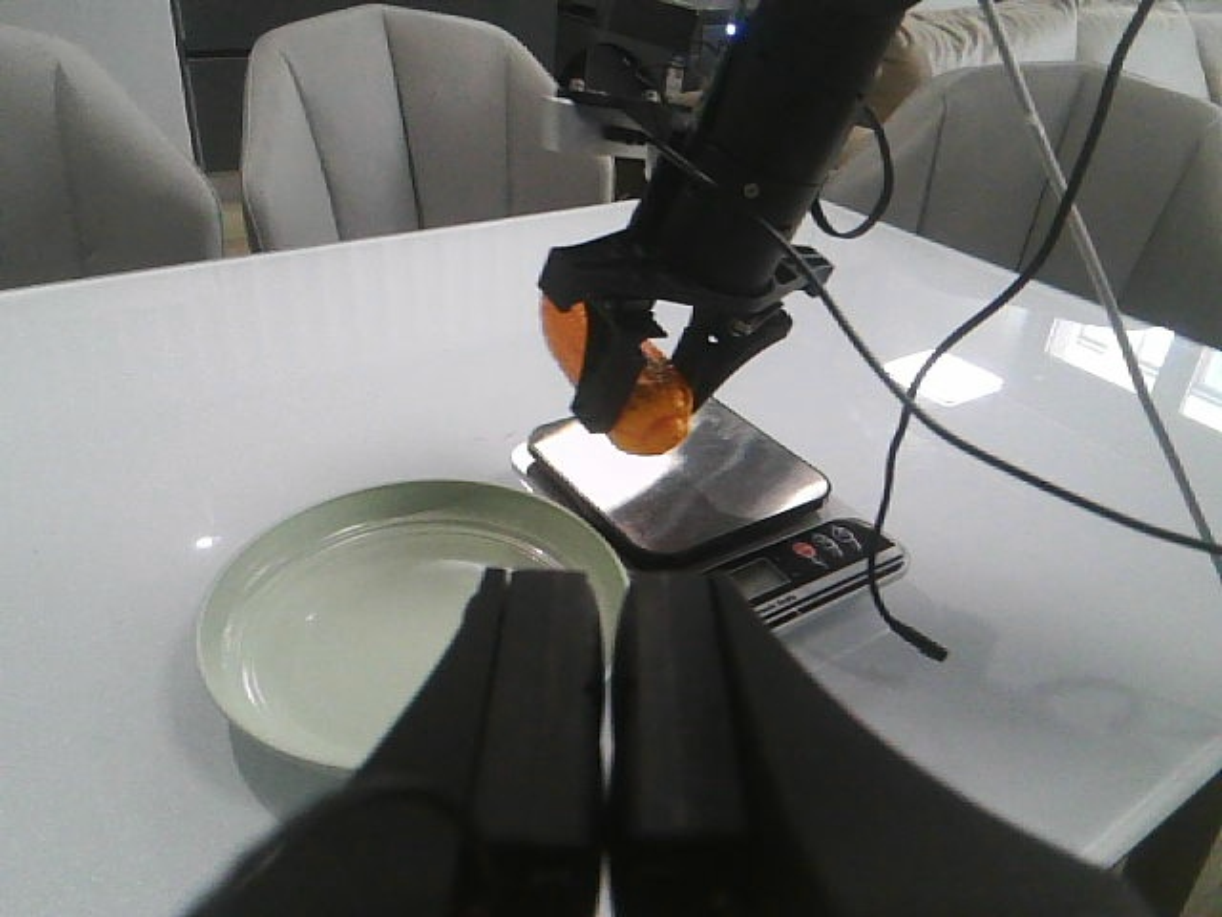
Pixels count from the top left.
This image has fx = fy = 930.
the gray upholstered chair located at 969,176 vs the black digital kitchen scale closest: the black digital kitchen scale
